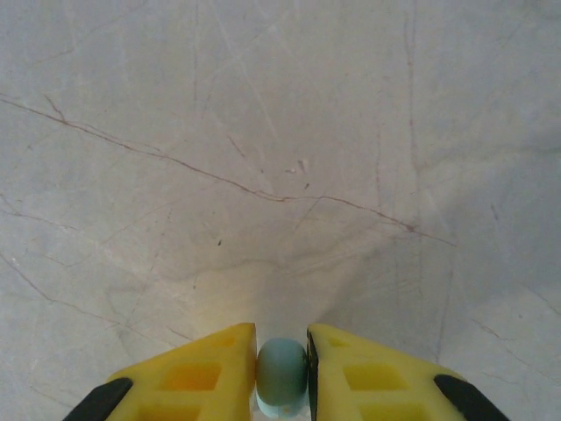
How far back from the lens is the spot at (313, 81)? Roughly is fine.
86 mm.
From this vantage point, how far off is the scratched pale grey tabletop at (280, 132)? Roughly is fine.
89 mm.
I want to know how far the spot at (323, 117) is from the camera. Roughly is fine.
88 mm.
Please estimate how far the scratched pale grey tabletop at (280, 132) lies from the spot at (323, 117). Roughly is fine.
12 mm.
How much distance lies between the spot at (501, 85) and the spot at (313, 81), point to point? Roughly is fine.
48 mm.
